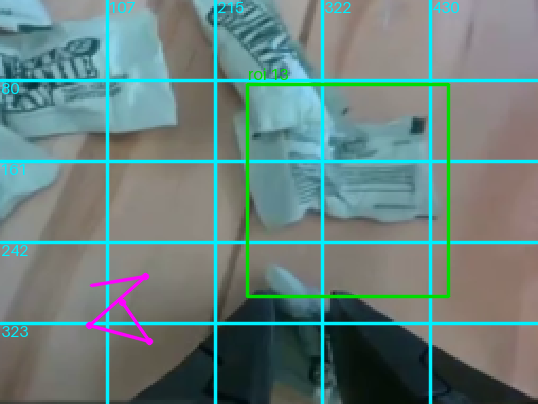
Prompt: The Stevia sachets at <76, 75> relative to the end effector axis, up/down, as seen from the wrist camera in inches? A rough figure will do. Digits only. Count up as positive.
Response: +2

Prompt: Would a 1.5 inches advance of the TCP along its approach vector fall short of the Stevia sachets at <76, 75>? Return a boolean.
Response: False

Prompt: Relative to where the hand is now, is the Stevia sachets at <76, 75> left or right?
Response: left

